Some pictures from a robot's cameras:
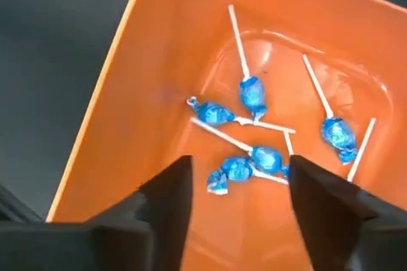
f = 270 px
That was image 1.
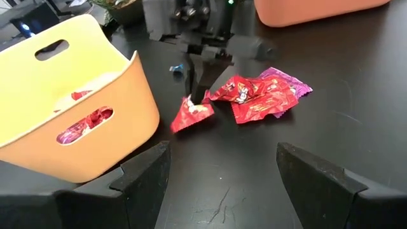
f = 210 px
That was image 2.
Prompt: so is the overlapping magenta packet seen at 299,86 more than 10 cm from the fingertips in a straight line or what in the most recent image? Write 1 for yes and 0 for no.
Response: 1

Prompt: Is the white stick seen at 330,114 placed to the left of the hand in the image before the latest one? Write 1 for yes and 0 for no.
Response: 0

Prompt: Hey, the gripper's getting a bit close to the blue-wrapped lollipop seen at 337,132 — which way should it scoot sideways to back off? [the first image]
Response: left

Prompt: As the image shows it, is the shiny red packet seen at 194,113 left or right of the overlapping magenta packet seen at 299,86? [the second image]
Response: left

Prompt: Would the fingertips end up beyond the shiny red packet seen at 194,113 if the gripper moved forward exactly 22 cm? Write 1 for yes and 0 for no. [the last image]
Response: 1

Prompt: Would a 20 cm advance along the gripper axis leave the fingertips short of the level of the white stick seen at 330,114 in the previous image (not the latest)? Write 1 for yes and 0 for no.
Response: 0

